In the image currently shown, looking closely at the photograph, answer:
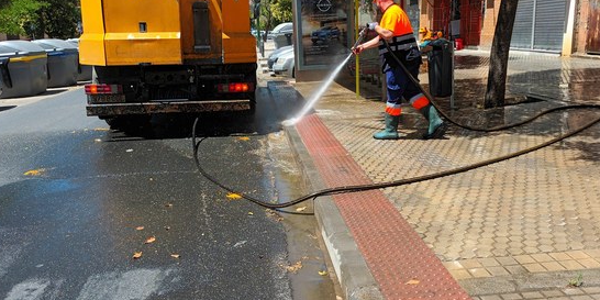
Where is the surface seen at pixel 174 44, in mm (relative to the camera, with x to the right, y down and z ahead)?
(-1837, -1540, 7998)

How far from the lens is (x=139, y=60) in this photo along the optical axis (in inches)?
316

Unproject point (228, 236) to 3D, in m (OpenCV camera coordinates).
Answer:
(-0.63, 0.75, 4.77)

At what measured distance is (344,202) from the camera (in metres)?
4.89

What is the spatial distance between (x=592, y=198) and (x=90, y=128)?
27.4 ft

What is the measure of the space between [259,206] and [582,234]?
9.58 feet

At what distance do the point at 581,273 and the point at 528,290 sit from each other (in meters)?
0.43

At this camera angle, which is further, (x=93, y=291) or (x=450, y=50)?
(x=450, y=50)

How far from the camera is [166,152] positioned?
7.97 m

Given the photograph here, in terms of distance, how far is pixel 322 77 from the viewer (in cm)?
1433

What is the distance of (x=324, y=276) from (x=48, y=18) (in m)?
39.8

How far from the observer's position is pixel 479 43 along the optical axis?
2396 cm

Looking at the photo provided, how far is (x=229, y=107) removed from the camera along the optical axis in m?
8.44

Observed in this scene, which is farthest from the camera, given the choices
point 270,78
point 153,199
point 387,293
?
point 270,78

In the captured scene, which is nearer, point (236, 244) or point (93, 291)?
point (93, 291)

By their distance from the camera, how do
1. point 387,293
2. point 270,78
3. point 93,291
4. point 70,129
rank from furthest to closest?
1. point 270,78
2. point 70,129
3. point 93,291
4. point 387,293

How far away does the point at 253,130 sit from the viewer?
9441mm

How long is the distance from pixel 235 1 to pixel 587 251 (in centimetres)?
611

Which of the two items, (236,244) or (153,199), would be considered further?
(153,199)

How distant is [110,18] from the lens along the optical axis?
790 centimetres

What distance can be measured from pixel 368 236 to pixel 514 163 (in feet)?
8.51

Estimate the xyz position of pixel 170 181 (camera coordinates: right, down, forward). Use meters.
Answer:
(-1.52, 0.38, 6.46)

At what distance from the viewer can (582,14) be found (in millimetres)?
16775
